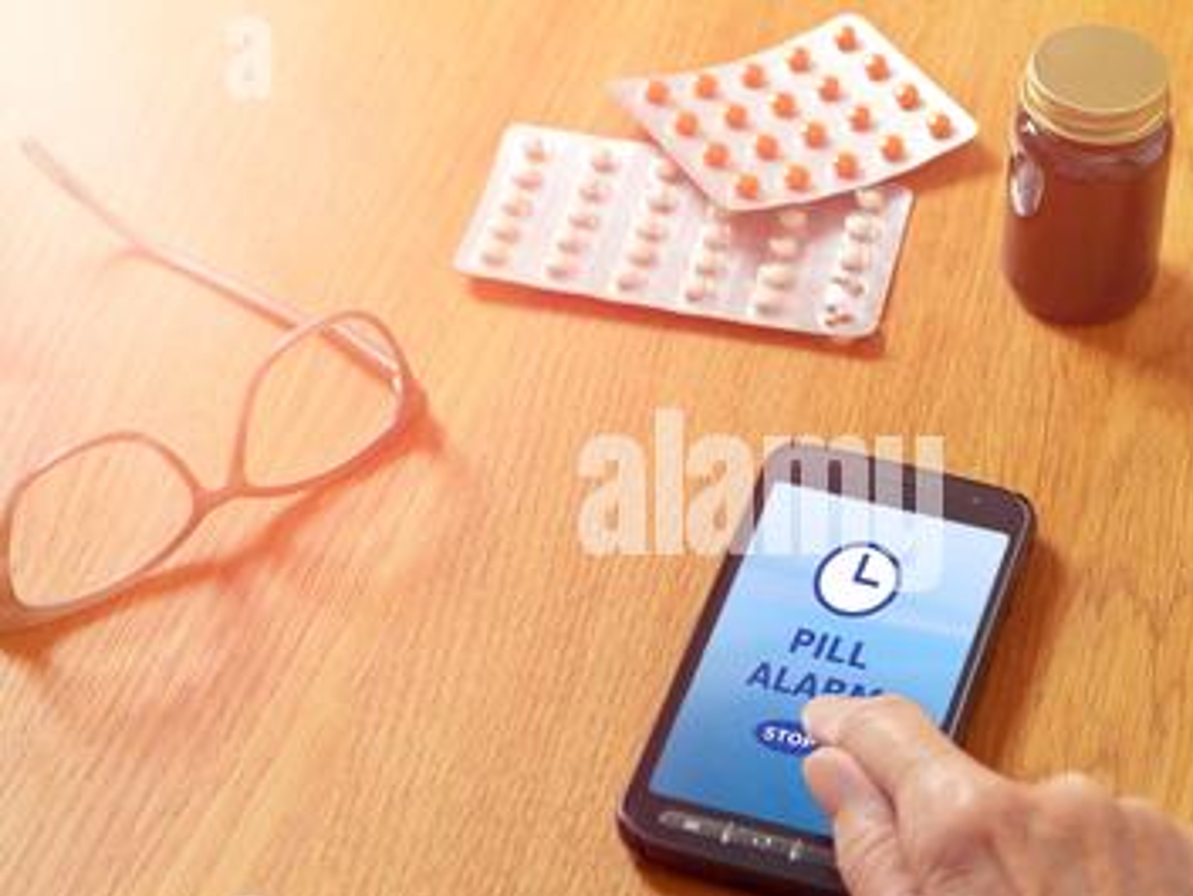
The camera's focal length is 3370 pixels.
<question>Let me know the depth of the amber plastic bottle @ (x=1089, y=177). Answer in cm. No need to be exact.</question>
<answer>90 cm</answer>
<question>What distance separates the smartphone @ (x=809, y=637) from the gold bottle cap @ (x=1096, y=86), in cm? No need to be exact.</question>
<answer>16 cm</answer>
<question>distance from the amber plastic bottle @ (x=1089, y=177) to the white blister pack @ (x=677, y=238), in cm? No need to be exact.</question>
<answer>13 cm</answer>
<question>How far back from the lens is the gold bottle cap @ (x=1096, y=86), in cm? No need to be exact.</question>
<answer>89 cm</answer>
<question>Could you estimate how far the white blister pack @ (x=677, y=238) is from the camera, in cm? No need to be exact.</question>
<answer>97 cm</answer>
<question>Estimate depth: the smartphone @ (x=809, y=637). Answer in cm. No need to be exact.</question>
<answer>88 cm</answer>
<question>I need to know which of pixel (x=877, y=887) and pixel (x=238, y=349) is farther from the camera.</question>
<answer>pixel (x=238, y=349)</answer>
